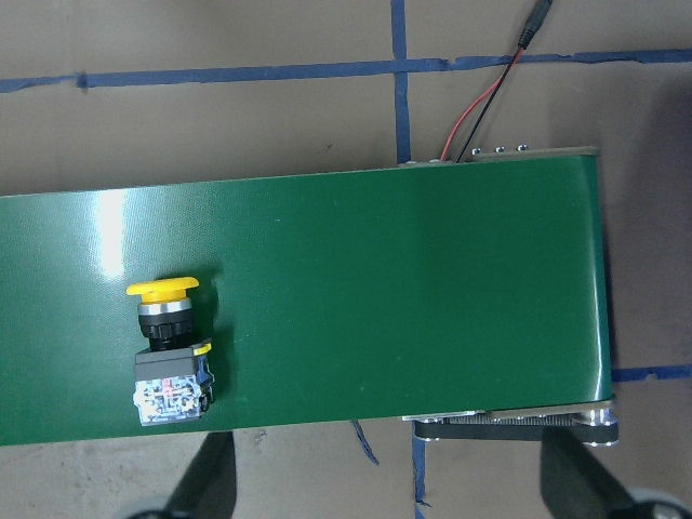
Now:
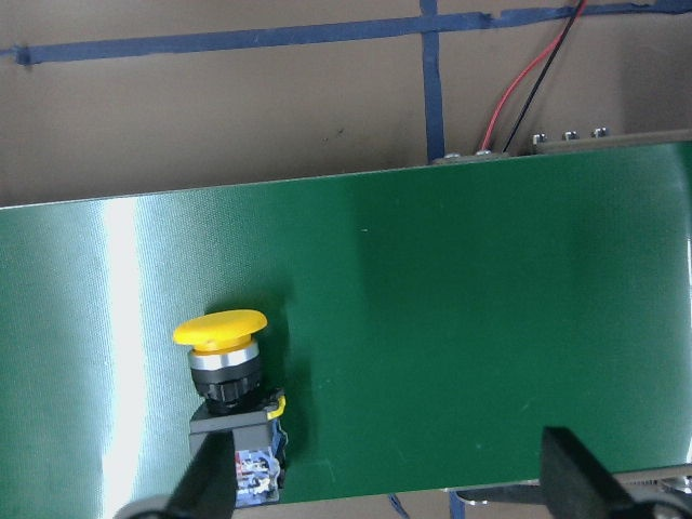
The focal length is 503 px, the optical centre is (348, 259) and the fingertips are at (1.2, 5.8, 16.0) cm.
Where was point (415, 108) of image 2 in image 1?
[388, 129]
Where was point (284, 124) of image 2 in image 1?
[284, 140]
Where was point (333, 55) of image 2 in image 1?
[325, 88]
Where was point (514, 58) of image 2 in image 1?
[465, 94]
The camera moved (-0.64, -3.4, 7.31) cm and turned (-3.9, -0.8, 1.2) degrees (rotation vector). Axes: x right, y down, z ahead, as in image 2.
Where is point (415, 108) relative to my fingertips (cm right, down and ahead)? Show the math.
In image 1: (388, 129)
Lens distortion: small
Without the rotation = (388, 129) rotated by (3.9, 0.8, -1.2) degrees = (393, 91)
Disparity in x = 393 - 415 = -22 px
Pixels from centre = 393 - 348 = 45 px
Depth = (focal length × move right - pixels from centre × move ahead) / disparity = (503 × (-0.64) - 45 × 7.31) / (-22) = (-321.92 - 328.95) / (-22) = -650.87 / (-22) = 29.6 cm
Right of the camera = (x - centre x) × depth / focal length = (415 - 348) × 29.6 / 503 = 3.9 cm
Down from the camera = (y - centre y) × depth / focal length = (108 - 259) × 29.6 / 503 = -8.9 cm
From the fingertips = (right, down, depth) - fingertips = (3.9, -8.9, 29.6) - (1.2, 5.8, 16.0) = (2.7, -14.7, 13.6) cm
Would closing now pinch that exact spot? no
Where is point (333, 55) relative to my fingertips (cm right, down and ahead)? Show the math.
In image 1: (325, 88)
Lens distortion: small
Without the rotation = (325, 88) rotated by (3.9, 0.8, -1.2) degrees = (327, 49)
Disparity in x = 327 - 333 = -6 px, too small to triangulate
Depth ≈ 29.1 cm
Right of the camera = (x - centre x) × depth / focal length = (333 - 348) × 29.1 / 503 = -0.9 cm
Down from the camera = (y - centre y) × depth / focal length = (55 - 259) × 29.1 / 503 = -11.8 cm
From the fingertips = (right, down, depth) - fingertips = (-0.9, -11.8, 29.1) - (1.2, 5.8, 16.0) = (-2.1, -17.6, 13.1) cm
Would closing now pinch that exact spot? no
